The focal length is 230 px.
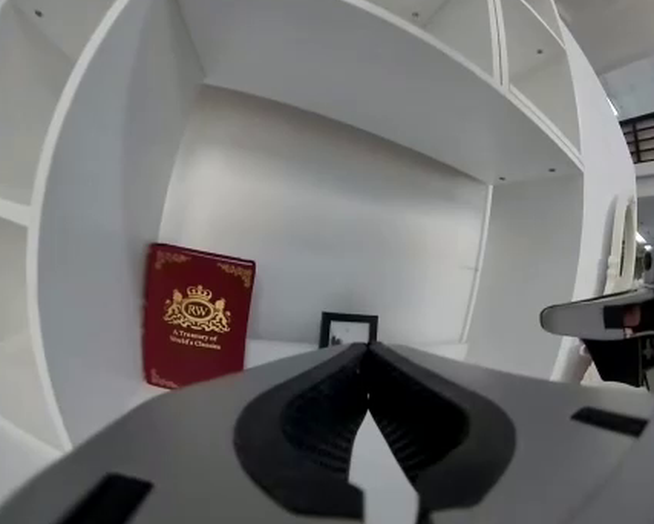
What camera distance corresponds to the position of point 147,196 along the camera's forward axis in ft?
0.88

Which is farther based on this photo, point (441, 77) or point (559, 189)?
point (559, 189)

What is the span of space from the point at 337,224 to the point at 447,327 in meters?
0.39

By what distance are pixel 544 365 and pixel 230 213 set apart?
0.68m

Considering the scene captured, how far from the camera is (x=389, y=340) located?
1.691 ft

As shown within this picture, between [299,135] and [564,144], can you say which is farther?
[299,135]

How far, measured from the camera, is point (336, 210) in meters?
0.46

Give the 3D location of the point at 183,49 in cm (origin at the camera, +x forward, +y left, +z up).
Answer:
(20.5, 19.8, 26.1)

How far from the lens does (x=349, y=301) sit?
489 millimetres

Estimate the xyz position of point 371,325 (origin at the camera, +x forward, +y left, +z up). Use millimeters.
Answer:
(448, -85, -127)

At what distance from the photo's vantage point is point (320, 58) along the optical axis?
0.23 m

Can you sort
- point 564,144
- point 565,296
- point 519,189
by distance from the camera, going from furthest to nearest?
1. point 519,189
2. point 565,296
3. point 564,144

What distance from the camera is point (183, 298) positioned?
0.31 m

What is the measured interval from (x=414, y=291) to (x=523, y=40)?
2.170 feet

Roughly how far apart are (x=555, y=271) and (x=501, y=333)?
186 mm

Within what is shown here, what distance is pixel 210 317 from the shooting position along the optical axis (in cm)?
32.6

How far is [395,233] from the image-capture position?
0.49 meters

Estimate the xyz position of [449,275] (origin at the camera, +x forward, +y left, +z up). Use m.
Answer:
(0.525, -0.302, -0.038)

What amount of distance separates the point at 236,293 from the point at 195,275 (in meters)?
0.06

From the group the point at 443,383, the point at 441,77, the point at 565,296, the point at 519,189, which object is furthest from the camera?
the point at 519,189

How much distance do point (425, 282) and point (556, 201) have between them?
0.34 m

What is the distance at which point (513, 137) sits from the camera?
0.859 ft
